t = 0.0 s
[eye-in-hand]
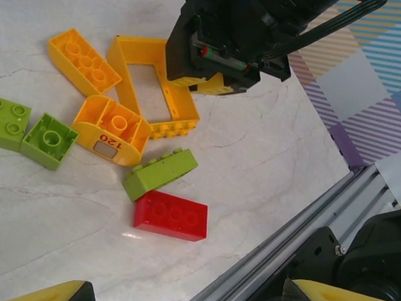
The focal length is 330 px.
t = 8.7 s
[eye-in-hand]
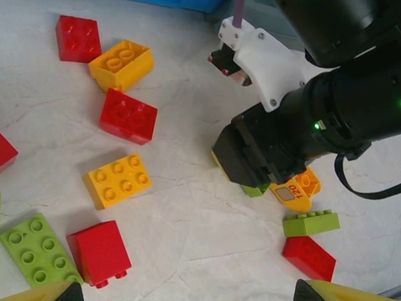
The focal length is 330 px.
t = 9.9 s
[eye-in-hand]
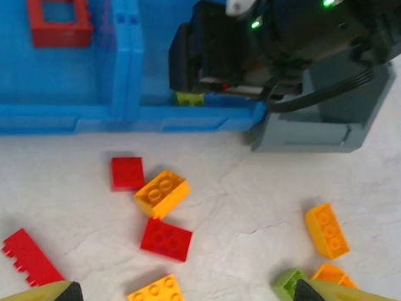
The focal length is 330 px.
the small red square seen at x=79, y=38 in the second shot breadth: 0.035 meters
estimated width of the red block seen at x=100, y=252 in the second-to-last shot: 0.038 meters
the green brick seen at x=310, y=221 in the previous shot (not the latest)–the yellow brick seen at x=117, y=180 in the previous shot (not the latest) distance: 0.225 meters
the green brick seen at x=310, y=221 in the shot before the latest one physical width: 0.024 meters
